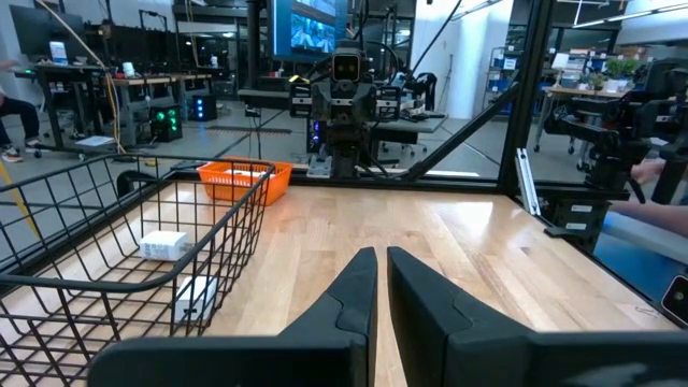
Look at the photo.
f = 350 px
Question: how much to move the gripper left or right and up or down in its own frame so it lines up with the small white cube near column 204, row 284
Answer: 154 millimetres to the left / 146 millimetres down.

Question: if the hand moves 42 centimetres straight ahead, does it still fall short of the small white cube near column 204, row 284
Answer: No

